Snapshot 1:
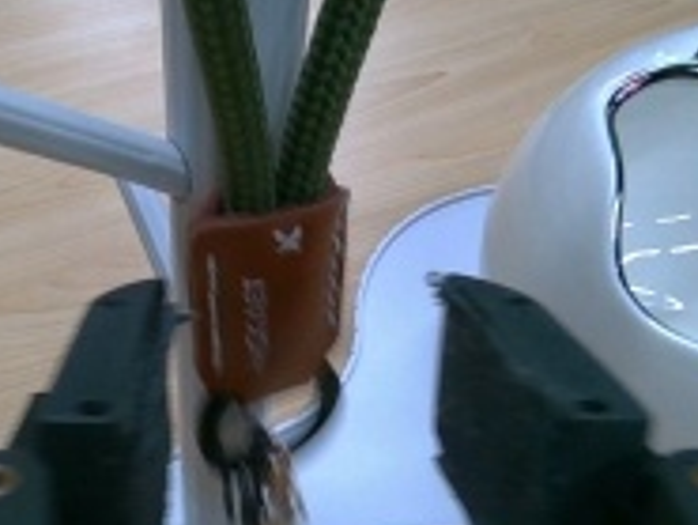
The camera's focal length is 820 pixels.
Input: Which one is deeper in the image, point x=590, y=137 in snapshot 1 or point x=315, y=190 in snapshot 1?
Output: point x=590, y=137 in snapshot 1
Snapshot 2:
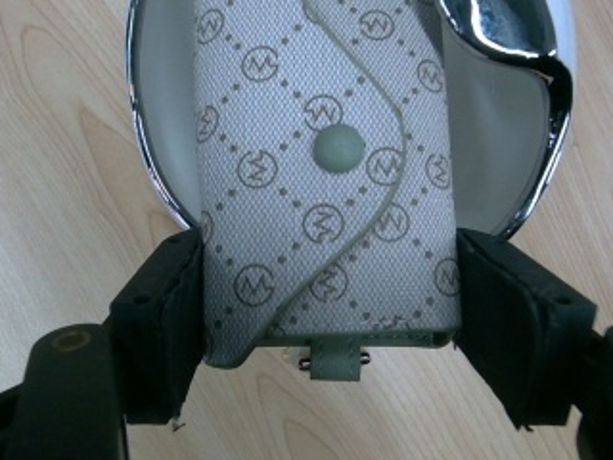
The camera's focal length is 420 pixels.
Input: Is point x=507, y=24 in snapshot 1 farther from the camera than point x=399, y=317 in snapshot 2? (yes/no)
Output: yes
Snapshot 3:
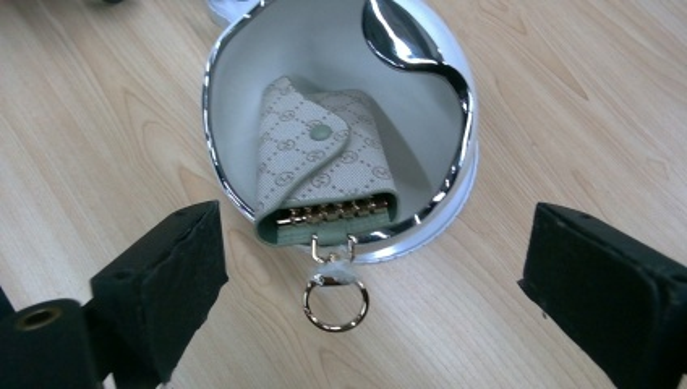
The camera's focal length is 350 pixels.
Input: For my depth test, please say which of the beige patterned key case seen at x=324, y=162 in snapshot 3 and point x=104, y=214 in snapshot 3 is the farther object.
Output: point x=104, y=214 in snapshot 3
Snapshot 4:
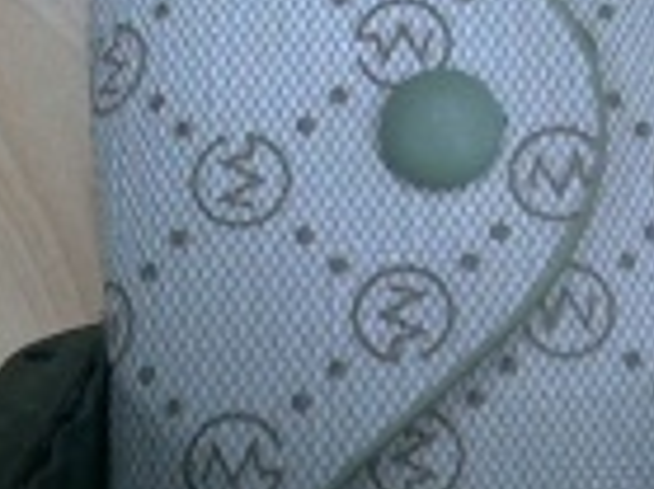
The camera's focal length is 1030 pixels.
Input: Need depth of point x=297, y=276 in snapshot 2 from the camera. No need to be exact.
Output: approx. 83 mm
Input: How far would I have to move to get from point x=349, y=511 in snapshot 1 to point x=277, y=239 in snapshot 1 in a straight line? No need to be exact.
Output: approx. 148 mm
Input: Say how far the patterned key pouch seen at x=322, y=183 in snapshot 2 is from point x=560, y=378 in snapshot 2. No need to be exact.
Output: approx. 54 mm
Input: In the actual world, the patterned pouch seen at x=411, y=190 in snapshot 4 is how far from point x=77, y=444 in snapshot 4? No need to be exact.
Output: approx. 34 mm
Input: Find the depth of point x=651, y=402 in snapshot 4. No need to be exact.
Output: approx. 84 mm
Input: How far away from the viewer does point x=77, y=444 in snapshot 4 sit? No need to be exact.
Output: approx. 79 mm
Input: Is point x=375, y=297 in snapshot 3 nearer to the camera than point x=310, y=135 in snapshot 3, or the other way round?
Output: point x=310, y=135 in snapshot 3
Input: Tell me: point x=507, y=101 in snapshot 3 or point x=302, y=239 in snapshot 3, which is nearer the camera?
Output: point x=302, y=239 in snapshot 3
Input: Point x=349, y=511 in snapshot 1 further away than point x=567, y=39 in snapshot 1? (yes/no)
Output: no
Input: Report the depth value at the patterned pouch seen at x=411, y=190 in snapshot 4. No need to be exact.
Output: approx. 85 mm
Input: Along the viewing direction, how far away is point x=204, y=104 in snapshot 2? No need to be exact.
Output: approx. 87 mm
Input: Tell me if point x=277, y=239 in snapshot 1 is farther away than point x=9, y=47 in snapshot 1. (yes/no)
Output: no
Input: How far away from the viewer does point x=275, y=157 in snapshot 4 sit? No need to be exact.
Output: approx. 85 mm
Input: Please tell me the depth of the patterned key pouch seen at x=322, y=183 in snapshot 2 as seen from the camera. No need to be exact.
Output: approx. 84 mm
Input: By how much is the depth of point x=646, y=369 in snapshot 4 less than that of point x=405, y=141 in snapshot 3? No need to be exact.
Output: 113 mm
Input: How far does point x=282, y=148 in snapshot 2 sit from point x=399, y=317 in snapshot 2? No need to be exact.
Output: approx. 41 mm
